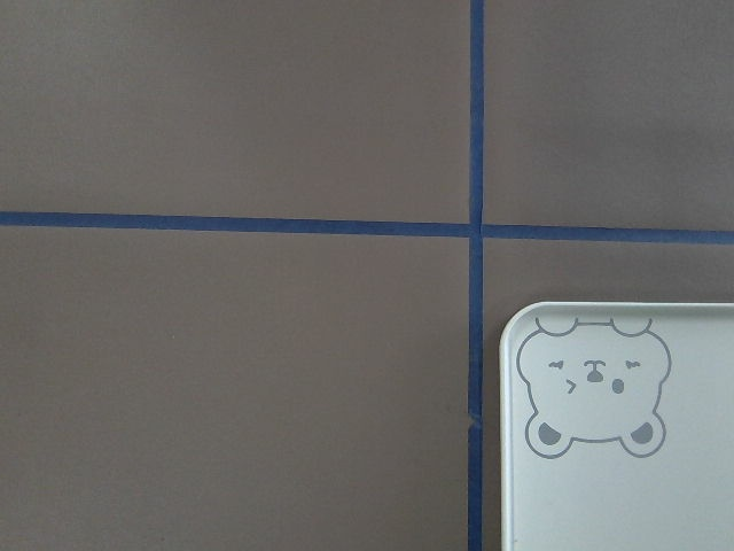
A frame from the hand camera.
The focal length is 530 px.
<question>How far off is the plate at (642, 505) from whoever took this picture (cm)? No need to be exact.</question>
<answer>38 centimetres.</answer>
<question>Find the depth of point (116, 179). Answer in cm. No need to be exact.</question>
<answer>Approximately 38 centimetres.</answer>
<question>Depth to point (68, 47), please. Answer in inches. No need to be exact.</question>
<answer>About 15 inches.</answer>
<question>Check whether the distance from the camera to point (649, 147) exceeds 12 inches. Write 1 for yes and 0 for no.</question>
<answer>1</answer>
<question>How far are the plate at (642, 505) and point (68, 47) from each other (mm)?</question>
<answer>approx 525 millimetres</answer>
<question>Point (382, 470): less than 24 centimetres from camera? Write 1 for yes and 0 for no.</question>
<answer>0</answer>
